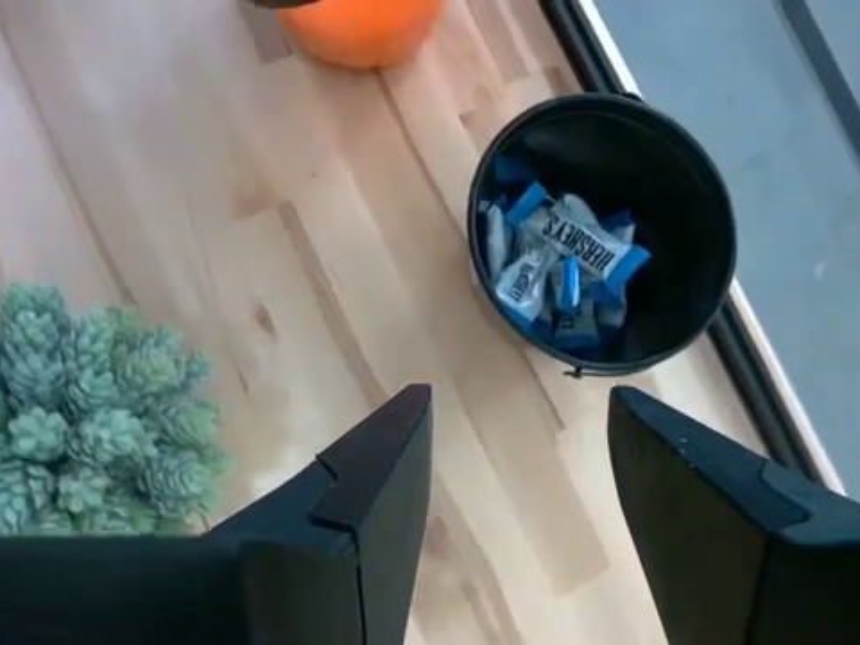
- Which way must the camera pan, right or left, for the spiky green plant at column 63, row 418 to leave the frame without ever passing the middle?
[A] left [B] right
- B
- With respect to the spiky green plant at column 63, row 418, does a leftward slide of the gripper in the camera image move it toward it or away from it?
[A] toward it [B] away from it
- A
